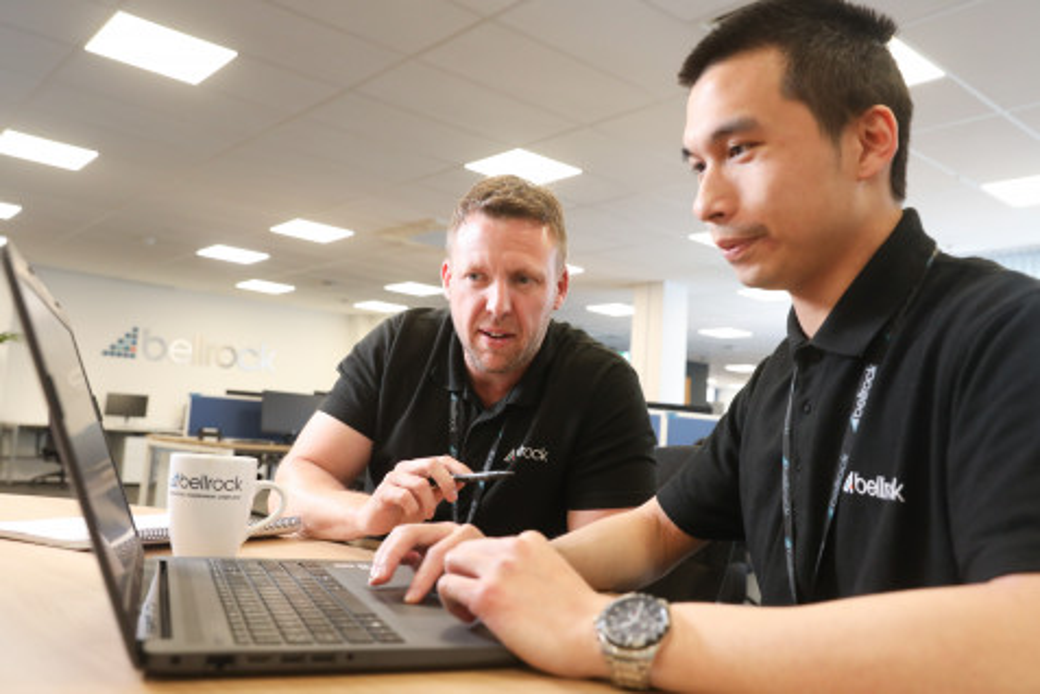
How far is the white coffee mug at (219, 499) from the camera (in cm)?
101.1
